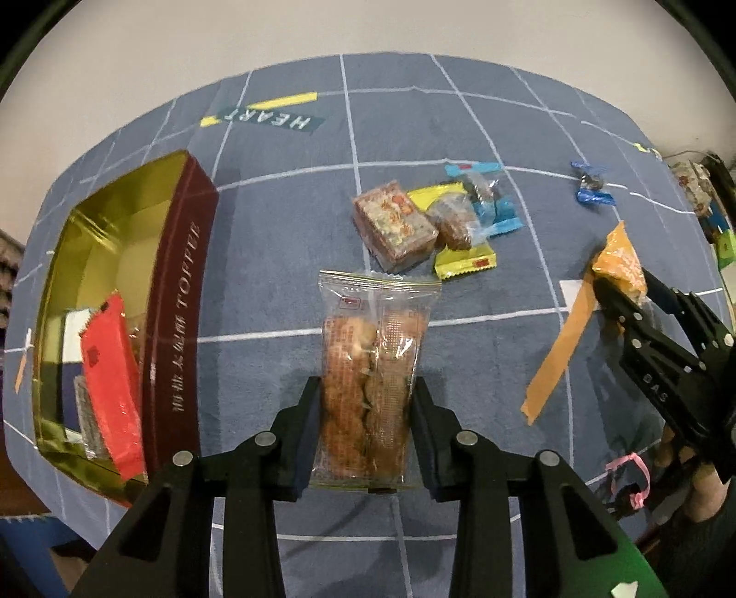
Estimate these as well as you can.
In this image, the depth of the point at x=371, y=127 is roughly 21.1 cm.
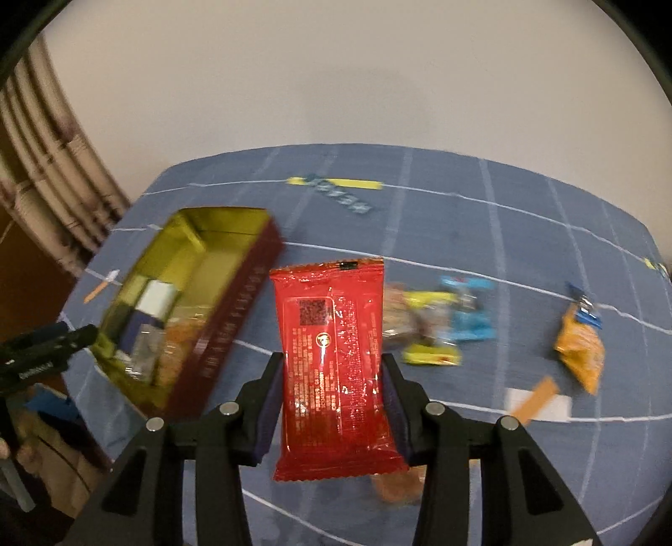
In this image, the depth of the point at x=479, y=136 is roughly 30.6 cm.
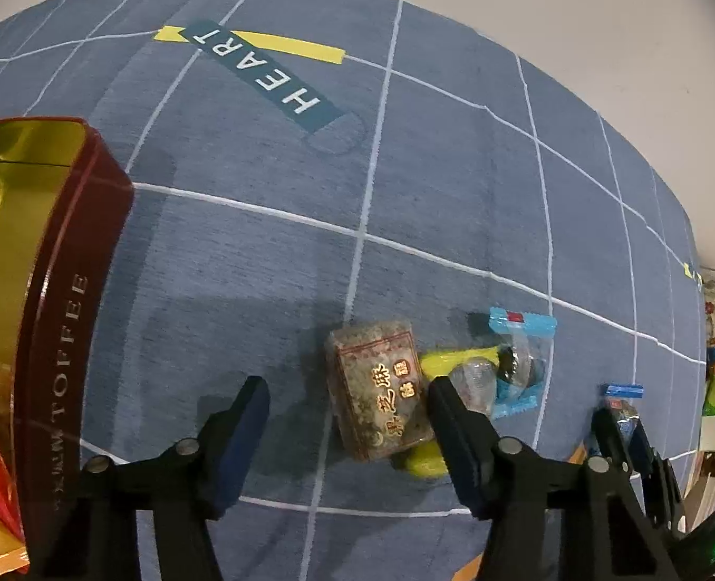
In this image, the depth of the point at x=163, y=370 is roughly 11.6 cm.
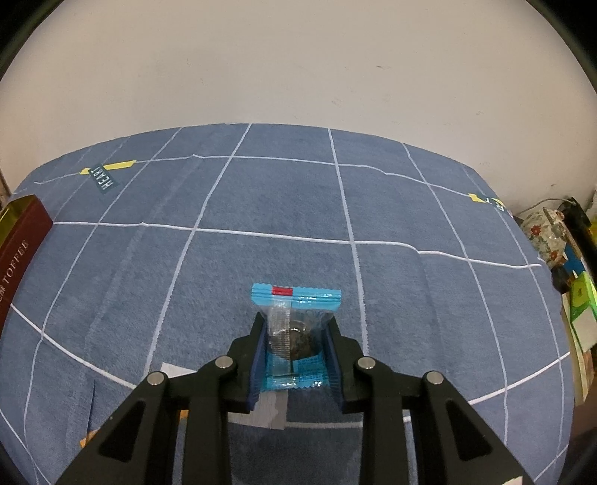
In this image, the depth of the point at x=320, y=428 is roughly 9.3 cm.
